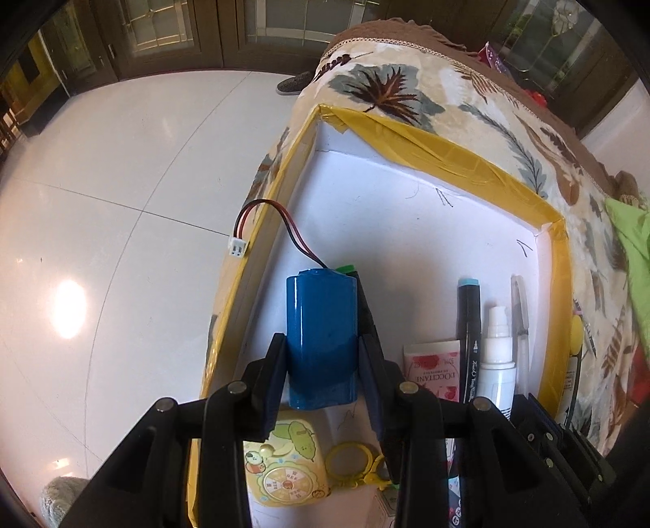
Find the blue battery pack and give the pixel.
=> (320,325)
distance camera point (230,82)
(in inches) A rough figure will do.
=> 30 inches
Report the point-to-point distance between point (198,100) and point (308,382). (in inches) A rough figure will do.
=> 43 inches
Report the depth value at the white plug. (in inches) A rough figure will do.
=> 4 inches
